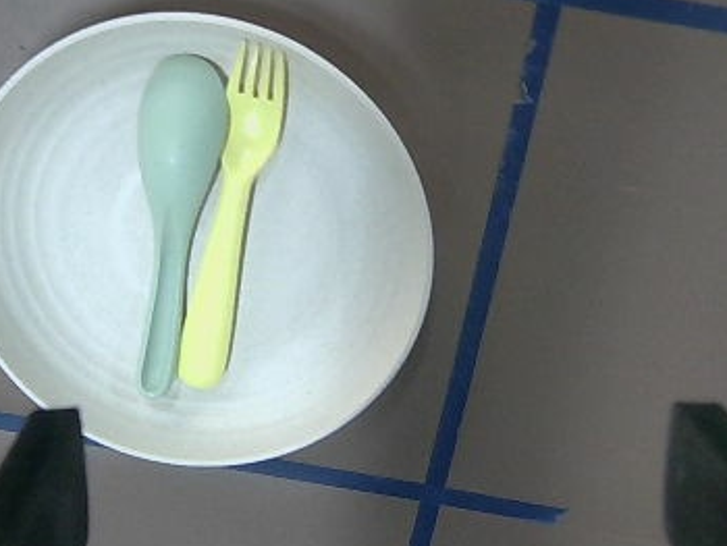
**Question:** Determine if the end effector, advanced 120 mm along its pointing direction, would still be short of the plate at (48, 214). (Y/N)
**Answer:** Y.

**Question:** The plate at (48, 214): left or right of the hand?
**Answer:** left

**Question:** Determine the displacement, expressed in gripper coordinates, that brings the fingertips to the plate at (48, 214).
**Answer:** Left by 127 mm, down by 25 mm, forward by 258 mm.

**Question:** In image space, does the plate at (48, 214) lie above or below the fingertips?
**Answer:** Above.

